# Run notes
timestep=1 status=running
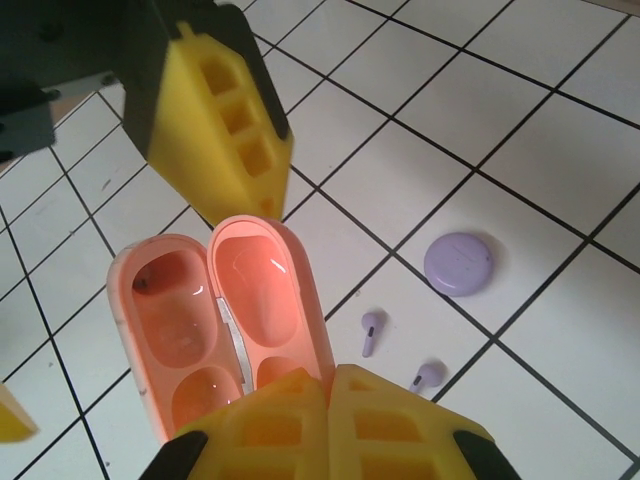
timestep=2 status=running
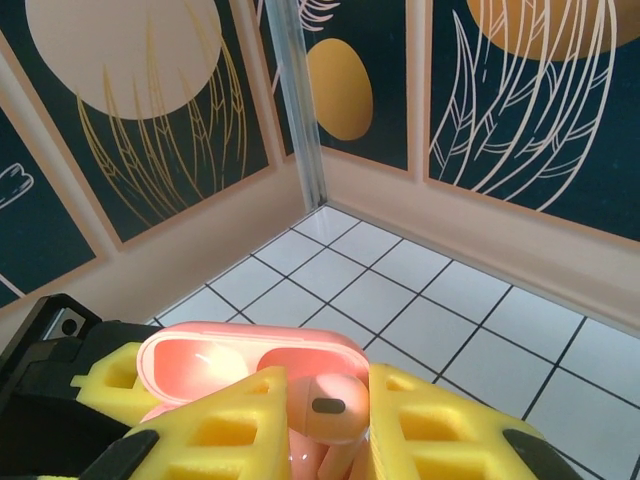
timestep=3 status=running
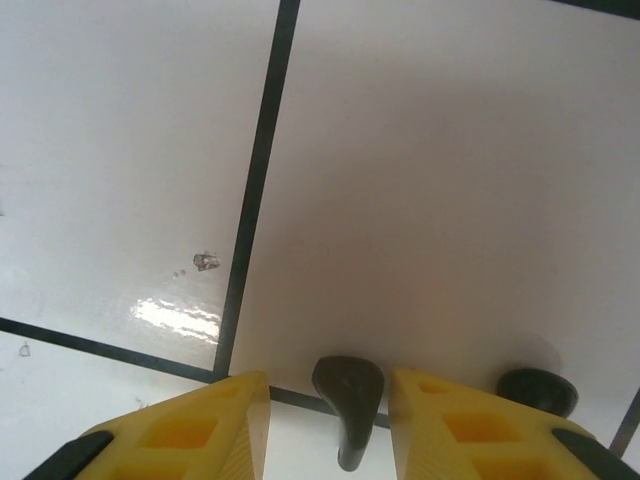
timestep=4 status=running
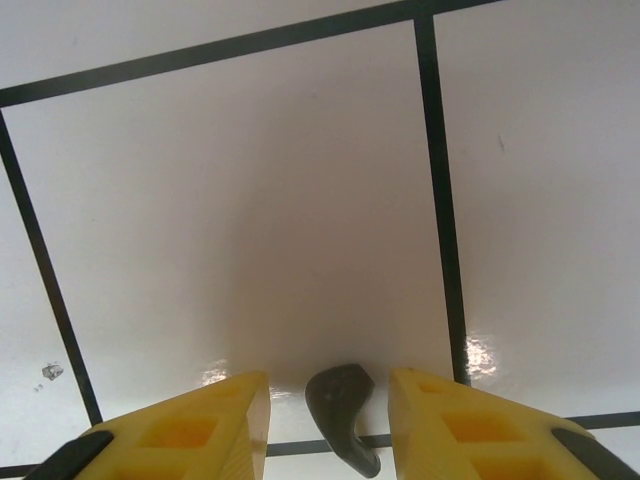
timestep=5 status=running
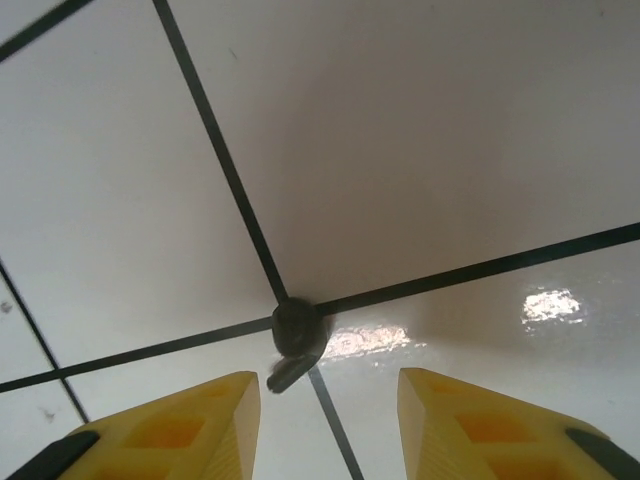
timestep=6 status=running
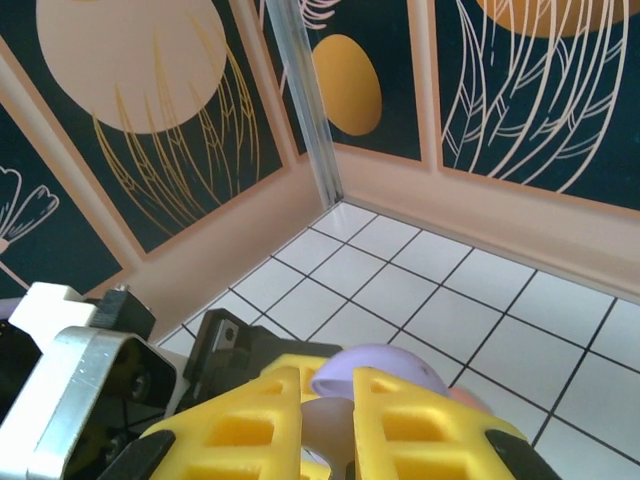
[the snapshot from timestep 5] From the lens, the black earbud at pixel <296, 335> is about 4.1 inches away.
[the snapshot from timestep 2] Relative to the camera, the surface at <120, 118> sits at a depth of 22.5 inches.
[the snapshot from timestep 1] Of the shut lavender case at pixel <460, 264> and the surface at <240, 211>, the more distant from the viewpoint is the shut lavender case at pixel <460, 264>.
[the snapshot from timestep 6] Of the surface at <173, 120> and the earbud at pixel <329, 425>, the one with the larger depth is the surface at <173, 120>.
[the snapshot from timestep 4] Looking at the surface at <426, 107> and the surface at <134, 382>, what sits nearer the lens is the surface at <426, 107>.
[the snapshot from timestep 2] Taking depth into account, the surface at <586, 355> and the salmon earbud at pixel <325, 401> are 20.7 inches apart.
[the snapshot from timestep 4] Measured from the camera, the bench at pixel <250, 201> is 3.6 inches away.
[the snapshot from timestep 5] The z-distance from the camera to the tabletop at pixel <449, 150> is 3.5 inches.
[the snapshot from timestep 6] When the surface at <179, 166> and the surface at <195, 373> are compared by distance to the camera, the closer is the surface at <195, 373>.
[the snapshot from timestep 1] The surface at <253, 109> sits 4.4 inches from the camera.
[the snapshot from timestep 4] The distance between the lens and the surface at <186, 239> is 3.7 inches.
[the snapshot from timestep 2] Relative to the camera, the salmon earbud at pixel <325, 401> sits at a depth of 3.4 inches.
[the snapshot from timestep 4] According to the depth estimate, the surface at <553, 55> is 3.1 inches from the camera.
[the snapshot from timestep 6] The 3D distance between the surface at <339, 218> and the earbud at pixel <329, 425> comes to 28.1 inches.
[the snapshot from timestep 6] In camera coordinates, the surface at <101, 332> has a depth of 4.5 inches.
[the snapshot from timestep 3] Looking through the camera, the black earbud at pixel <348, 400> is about 3.4 inches away.
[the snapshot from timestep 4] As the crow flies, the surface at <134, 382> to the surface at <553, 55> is 4.9 inches.
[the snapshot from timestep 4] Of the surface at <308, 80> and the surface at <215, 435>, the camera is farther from the surface at <308, 80>.
